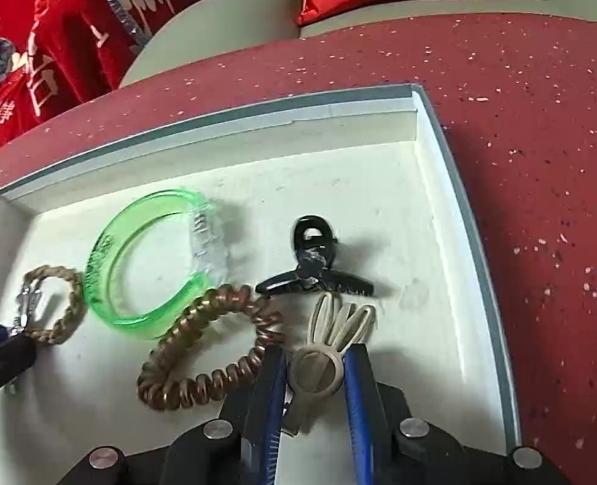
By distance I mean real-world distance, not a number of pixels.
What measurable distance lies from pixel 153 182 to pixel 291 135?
8.7 cm

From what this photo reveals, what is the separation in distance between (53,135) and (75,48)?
365 millimetres

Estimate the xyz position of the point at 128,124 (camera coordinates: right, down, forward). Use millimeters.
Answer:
(-136, -95, 271)

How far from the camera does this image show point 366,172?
17.9 cm

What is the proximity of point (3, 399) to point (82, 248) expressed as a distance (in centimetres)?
10.4

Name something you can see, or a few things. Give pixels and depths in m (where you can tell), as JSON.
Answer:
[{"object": "tray", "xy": [470, 225], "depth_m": 0.115}, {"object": "beige rabbit-ear hair clip", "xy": [328, 341], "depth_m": 0.134}, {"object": "brown coil hair tie", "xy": [206, 353]}]

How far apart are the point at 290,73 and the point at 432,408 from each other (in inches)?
9.04

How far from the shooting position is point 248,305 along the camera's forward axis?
0.444 feet

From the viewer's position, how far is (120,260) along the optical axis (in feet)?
0.60

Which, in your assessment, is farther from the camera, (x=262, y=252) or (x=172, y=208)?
(x=172, y=208)

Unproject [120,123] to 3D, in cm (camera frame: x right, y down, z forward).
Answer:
(-14.6, -9.9, 27.6)

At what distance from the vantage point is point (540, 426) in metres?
0.10

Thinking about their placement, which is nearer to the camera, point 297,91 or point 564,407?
point 564,407

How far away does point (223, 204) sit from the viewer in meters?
0.19

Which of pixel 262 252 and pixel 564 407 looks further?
pixel 262 252

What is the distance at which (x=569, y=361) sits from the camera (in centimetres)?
11.2

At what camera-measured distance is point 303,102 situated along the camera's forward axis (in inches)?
6.83

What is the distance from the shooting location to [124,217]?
7.13 inches
